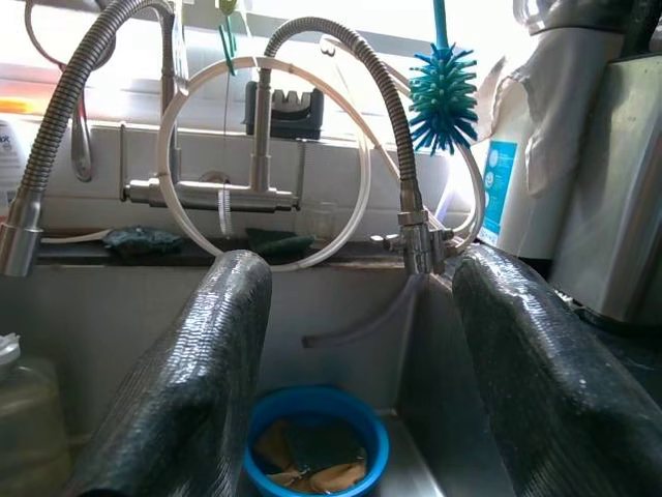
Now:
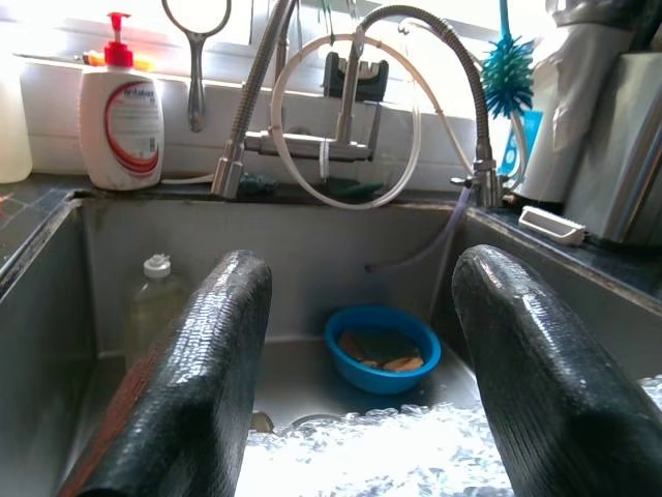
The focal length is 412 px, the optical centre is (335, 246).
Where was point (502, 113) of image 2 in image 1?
[437, 145]
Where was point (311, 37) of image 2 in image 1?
[207, 65]
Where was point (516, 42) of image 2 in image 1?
[455, 54]
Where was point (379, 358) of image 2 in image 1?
[309, 466]
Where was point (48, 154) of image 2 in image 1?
out of view
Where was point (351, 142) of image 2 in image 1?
[269, 188]
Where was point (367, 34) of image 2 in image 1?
[277, 57]
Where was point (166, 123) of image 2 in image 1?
hidden
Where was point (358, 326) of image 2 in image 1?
[293, 415]
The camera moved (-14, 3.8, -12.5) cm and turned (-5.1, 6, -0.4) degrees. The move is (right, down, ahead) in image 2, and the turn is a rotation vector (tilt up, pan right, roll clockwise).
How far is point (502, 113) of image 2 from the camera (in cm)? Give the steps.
Same point in image 1: (437, 145)
Lens distortion: small
With the camera's turn undone = (437, 145) rotated by (5.1, -6, 0.4) degrees = (395, 108)
Shift in x = 395 − 502 = -107 px
Pixels from centre = 395 − 335 = 60 px
Depth = (focal length × move right − pixels from centre × move ahead) / shift = (412 × (-14) − 60 × (-12.5)) / (-107) = (-5768 − (-750)) / (-107) = -5018 / (-107) = 46.9 cm
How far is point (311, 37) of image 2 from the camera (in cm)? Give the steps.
Same point in image 1: (207, 65)
Lens distortion: small
With the camera's turn undone = (207, 65) rotated by (5.1, -6, 0.4) degrees = (152, 10)
Shift in x = 152 − 311 = -159 px
Pixels from centre = 152 − 335 = -183 px
Depth = (focal length × move right − pixels from centre × move ahead) / shift = (412 × (-14) − (-183) × (-12.5)) / (-159) = (-5768 − 2287.5) / (-159) = -8055.5 / (-159) = 50.7 cm
